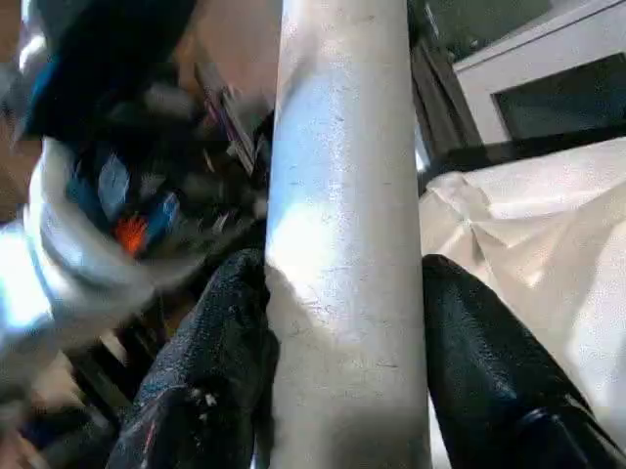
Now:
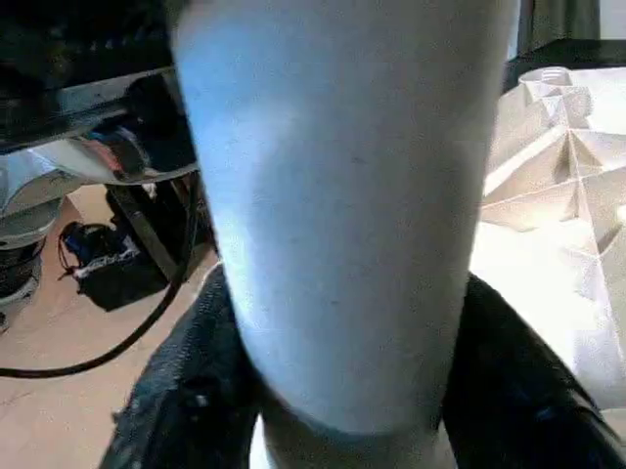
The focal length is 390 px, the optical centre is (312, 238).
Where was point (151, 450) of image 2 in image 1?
on the gripper
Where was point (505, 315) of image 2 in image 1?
on the gripper
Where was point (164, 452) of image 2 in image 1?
on the gripper
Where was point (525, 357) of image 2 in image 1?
on the gripper
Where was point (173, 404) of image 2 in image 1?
on the gripper
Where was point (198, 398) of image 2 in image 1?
on the gripper
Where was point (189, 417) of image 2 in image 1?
on the gripper
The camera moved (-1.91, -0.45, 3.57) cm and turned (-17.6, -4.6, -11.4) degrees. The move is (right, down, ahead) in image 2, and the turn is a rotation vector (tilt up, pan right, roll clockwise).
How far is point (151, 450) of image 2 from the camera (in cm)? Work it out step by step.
Same point in image 1: it moves with the camera, so can't triangulate
Estimated depth ≈ 5.4 cm
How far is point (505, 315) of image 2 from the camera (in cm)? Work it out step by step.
Same point in image 1: it moves with the camera, so can't triangulate
Estimated depth ≈ 7.4 cm
